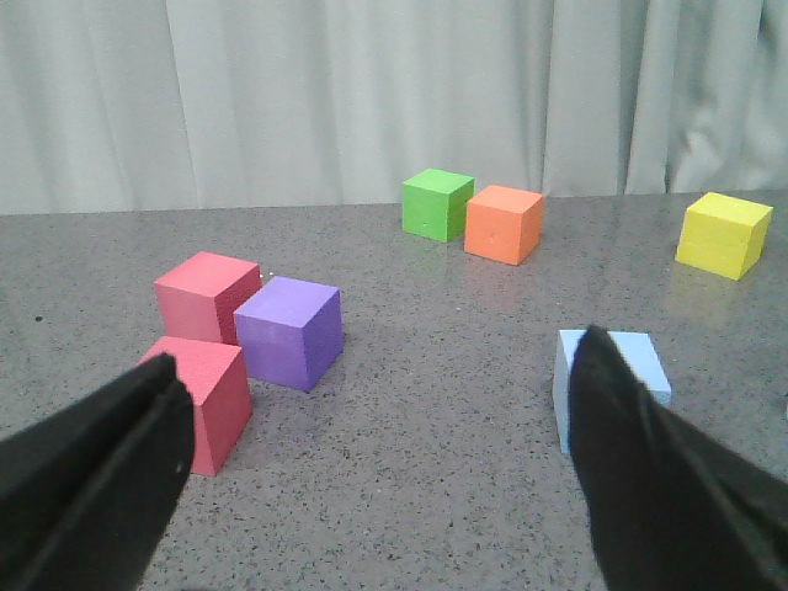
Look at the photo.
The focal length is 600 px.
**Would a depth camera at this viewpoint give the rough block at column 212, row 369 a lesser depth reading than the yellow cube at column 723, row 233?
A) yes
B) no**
A)

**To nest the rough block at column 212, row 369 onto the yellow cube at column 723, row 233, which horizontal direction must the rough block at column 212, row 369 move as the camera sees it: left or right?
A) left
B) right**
B)

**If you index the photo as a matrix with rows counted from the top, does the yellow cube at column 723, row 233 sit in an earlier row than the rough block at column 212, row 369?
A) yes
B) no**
A)

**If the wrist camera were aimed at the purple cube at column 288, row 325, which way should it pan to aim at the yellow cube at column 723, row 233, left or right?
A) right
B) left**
A)

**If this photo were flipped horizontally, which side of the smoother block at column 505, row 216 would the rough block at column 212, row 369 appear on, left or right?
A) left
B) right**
B)

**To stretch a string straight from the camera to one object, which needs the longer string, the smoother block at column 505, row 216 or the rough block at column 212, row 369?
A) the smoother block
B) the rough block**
A)

